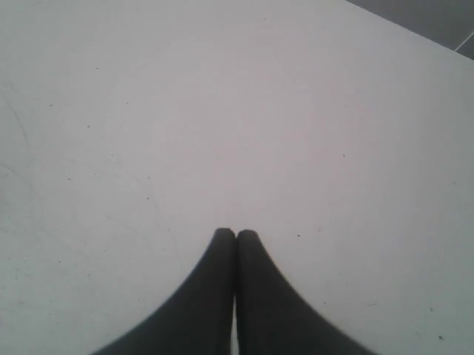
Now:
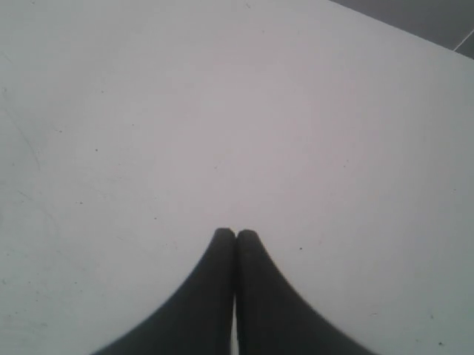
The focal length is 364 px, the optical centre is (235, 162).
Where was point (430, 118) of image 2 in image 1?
[430, 113]
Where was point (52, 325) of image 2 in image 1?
[34, 304]
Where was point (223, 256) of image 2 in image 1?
on the gripper
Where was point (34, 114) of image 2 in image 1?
[24, 86]
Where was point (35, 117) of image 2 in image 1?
[25, 89]
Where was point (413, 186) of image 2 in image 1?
[413, 179]
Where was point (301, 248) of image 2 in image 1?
[299, 236]
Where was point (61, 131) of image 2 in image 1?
[52, 105]
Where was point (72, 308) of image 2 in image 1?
[56, 287]
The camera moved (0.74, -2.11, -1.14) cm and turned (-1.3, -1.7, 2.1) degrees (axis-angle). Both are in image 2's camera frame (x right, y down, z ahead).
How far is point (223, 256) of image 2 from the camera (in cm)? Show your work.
In image 1: it moves with the camera, so can't triangulate
Depth by eye: about 9.7 cm
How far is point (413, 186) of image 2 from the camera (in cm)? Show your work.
In image 1: (413, 179)
Lens distortion: small
Without the rotation = (413, 179) rotated by (1.3, 1.7, -2.1) degrees = (427, 164)
Disparity in y = 164 - 186 = -22 px
Pixels from centre = 164 - 162 = 2 px
Depth = (focal length * move down - pixels from centre * move ahead) / disparity = (364 * (-2.11) - 2 * (-1.14)) / (-22) = (-768.04 - (-2.28)) / (-22) = -765.76 / (-22) = 34.8 cm
